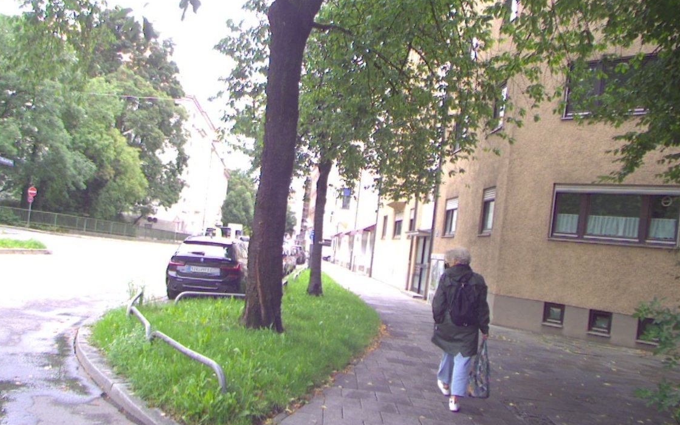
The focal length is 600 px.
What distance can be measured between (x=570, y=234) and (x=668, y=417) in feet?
25.8

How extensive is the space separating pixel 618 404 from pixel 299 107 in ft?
17.5

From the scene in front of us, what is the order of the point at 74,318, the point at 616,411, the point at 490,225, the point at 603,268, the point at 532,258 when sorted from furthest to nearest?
the point at 490,225
the point at 532,258
the point at 603,268
the point at 74,318
the point at 616,411

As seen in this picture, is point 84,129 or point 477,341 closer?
point 477,341

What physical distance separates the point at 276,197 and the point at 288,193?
18cm

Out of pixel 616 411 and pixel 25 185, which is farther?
pixel 25 185

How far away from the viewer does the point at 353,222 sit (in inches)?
2045

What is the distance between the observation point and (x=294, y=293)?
14.7m

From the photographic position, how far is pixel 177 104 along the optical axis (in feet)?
216

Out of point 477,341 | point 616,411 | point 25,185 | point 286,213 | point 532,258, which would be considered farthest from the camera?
point 25,185

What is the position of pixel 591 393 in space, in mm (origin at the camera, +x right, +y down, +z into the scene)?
(3243, 2259, 7977)

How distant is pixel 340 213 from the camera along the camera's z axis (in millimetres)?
56721

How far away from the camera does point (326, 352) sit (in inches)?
282

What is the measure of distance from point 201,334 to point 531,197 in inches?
415

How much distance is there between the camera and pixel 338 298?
15.1 metres

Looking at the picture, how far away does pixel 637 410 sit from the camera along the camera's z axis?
23.7 ft

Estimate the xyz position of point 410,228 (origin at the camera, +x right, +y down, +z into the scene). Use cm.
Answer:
(310, 75, 2731)

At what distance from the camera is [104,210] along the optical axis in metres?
54.9

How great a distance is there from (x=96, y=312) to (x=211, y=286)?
2.94m

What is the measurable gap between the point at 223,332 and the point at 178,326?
3.19 feet

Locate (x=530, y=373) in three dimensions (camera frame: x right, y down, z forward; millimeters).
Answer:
(2769, 2260, 8920)

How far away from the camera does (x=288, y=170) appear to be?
26.5 ft

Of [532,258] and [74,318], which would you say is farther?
[532,258]
